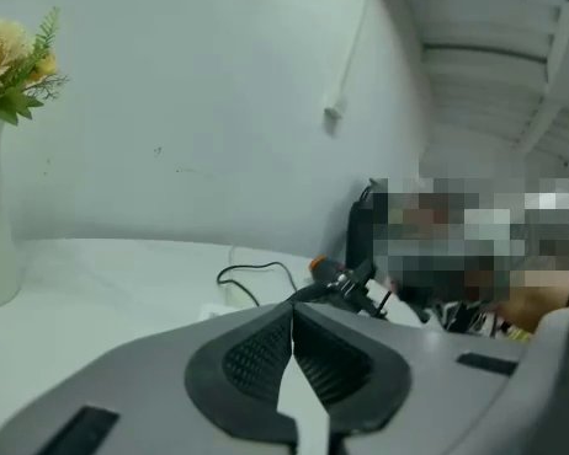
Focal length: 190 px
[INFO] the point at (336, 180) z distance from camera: 34 inches.
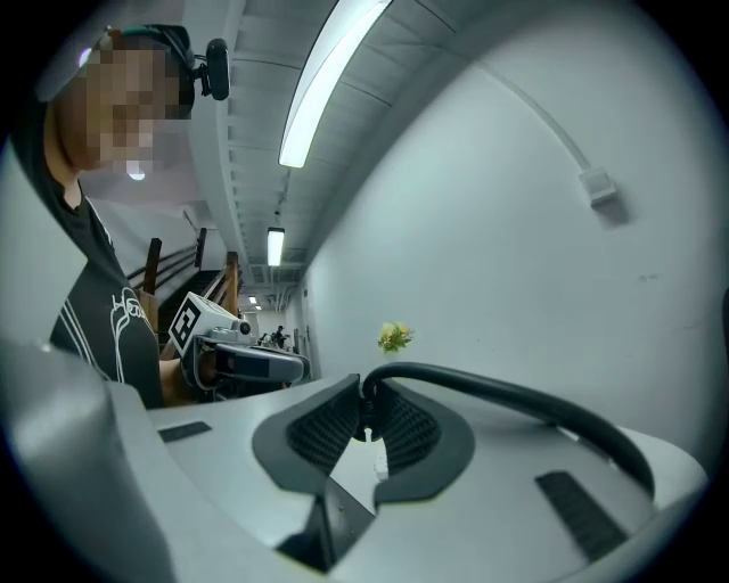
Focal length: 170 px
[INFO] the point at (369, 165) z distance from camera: 48 inches.
